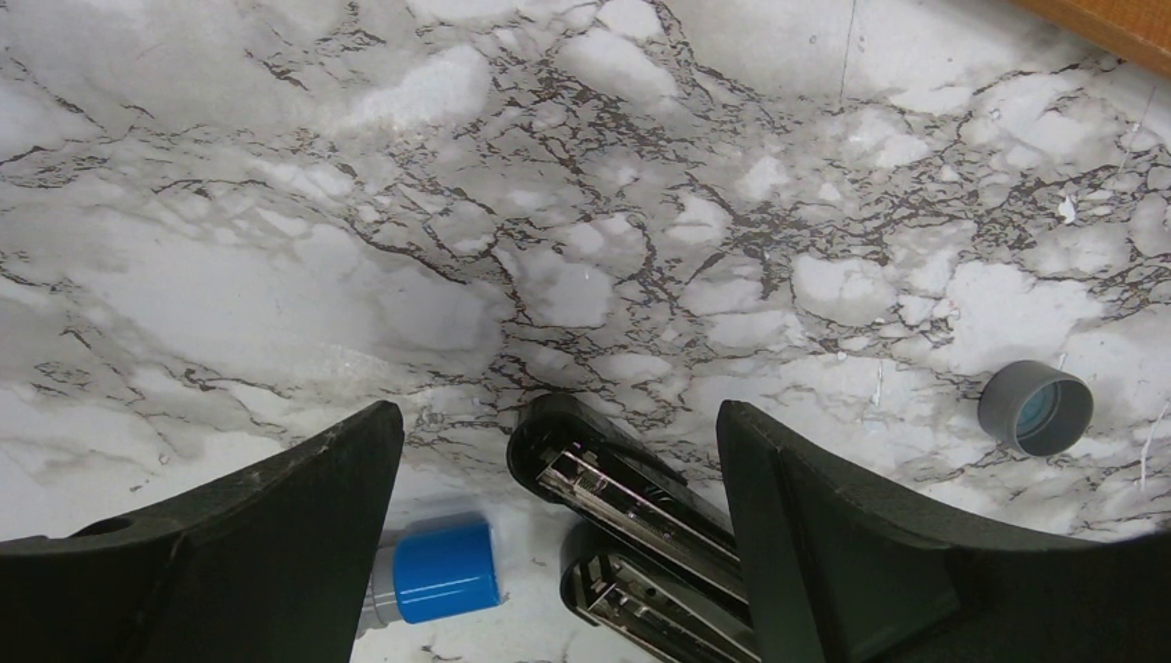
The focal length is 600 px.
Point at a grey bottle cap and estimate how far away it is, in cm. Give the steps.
Position in the image: (1034, 399)
Opposite edges: (987, 384), (1083, 432)
Apparent size = √((1083 - 987)² + (432 - 384)²) = 107 px
Actual size ≈ 3.8 cm
Depth = focal length · actual size / apparent size = 600 · 3.8 / 107 = 21.3 cm
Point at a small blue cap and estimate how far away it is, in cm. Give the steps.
Position in the image: (445, 572)
Opposite edges: (394, 583), (491, 563)
Apparent size = √((491 - 394)² + (583 - 563)²) = 99 px
Actual size ≈ 3.1 cm
Depth = focal length · actual size / apparent size = 600 · 3.1 / 99 = 18.8 cm
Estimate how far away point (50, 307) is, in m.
0.17
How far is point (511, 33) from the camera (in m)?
0.17
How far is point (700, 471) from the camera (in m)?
0.22
